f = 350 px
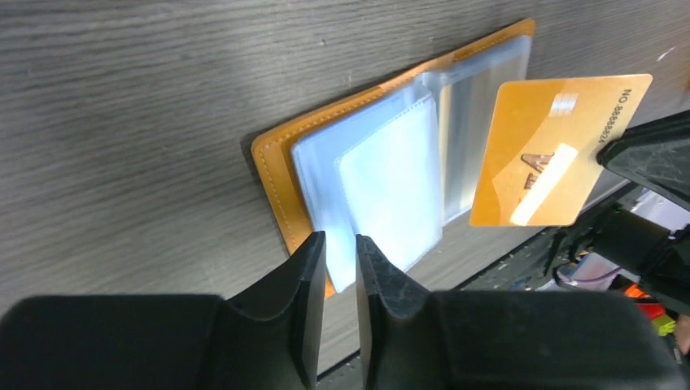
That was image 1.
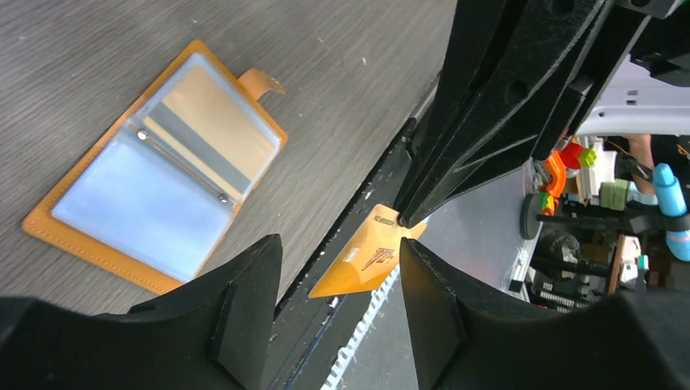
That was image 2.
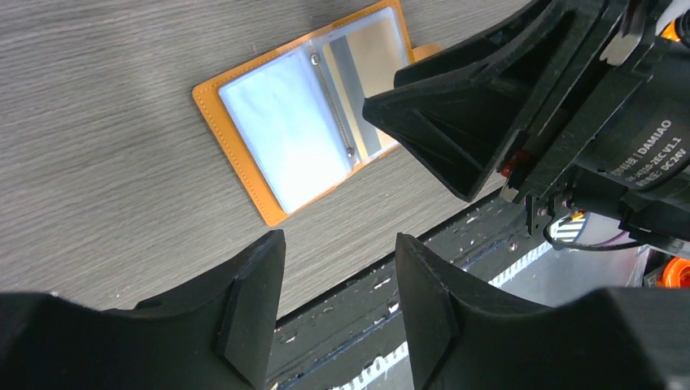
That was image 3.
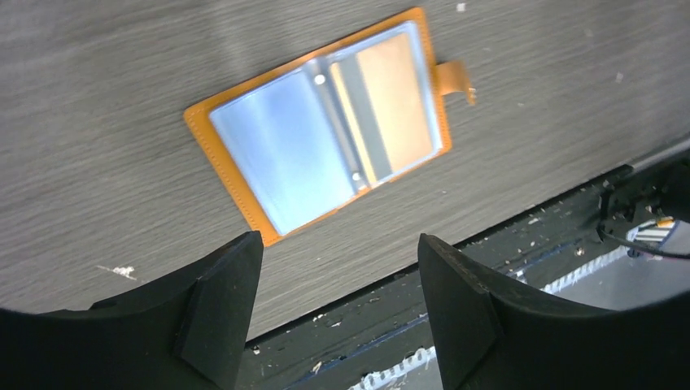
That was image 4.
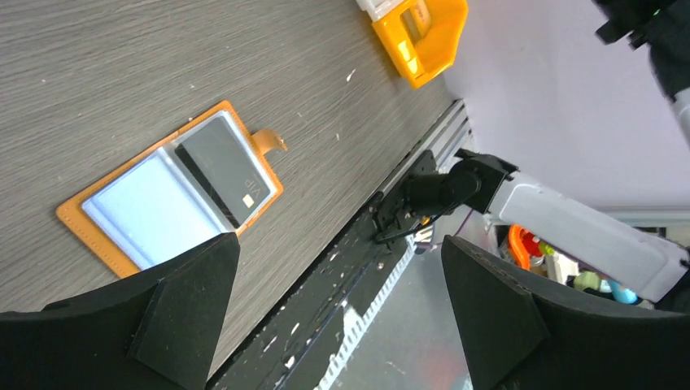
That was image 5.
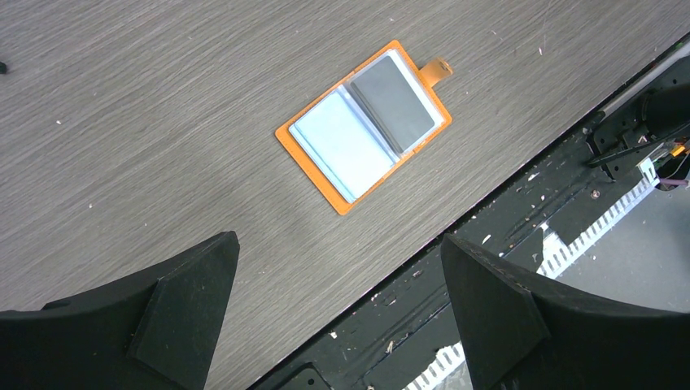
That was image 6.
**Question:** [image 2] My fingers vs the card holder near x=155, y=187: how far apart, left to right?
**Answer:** 12.0 centimetres left to line up with the card holder near x=155, y=187.

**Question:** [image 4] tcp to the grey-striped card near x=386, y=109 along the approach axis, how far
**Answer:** 10.9 centimetres forward.

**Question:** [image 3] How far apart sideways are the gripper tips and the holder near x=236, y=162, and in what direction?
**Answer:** 6.5 centimetres left to line up with the holder near x=236, y=162.

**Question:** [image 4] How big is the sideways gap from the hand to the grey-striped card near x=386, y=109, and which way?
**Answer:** 3.1 centimetres right or so.

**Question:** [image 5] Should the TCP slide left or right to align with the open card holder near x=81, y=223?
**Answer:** For the open card holder near x=81, y=223, it's left.

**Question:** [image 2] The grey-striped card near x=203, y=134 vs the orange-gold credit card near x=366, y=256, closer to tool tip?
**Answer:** The orange-gold credit card.

